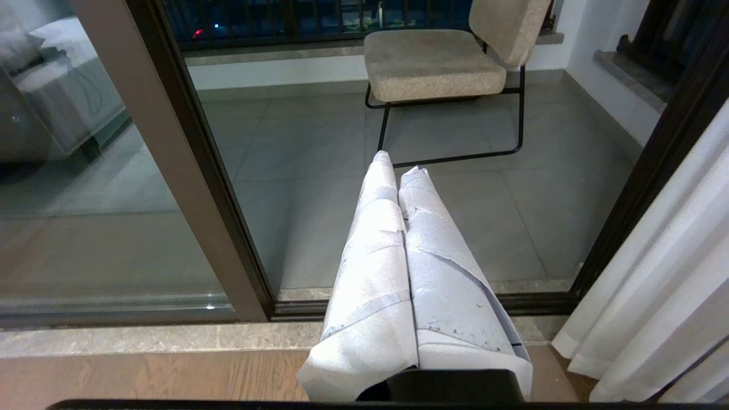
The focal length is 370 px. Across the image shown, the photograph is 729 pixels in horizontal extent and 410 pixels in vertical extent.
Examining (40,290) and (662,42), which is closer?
(40,290)

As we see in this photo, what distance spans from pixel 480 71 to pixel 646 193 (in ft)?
2.80

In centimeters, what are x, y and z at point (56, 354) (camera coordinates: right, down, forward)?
(-90.1, 42.0, 107.0)

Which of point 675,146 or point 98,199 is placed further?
point 98,199

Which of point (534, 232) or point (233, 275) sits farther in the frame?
point (534, 232)

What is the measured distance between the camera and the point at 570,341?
965 mm

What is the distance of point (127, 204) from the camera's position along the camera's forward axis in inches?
60.77

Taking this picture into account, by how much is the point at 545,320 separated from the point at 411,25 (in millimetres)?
1775

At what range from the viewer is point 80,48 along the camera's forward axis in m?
1.59

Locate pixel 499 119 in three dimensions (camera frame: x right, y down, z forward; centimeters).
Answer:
(69.0, -46.5, 190.1)

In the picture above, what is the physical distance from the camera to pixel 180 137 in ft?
2.22

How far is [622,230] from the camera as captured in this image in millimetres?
867

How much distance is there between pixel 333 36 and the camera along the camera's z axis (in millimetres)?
2160

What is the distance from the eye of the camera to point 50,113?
4.783ft

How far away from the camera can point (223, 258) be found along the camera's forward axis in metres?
0.91

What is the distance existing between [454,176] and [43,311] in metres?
1.52

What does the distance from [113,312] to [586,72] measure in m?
2.43
